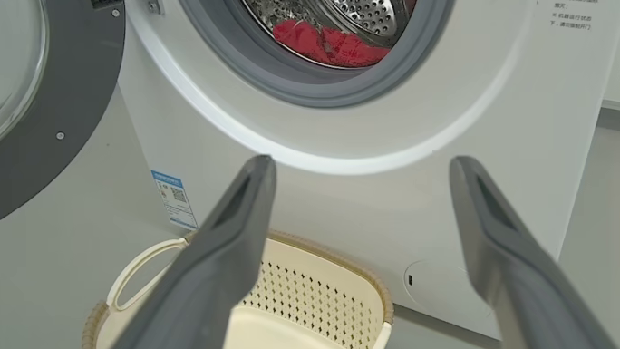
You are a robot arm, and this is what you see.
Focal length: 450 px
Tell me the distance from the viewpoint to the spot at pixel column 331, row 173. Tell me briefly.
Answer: 0.498 m, roughly.
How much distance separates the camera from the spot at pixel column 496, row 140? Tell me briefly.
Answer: 0.376 m from the camera.
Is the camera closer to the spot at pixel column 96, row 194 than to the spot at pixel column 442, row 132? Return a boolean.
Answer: false
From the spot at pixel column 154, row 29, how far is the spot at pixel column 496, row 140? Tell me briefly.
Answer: Approximately 0.401 m.
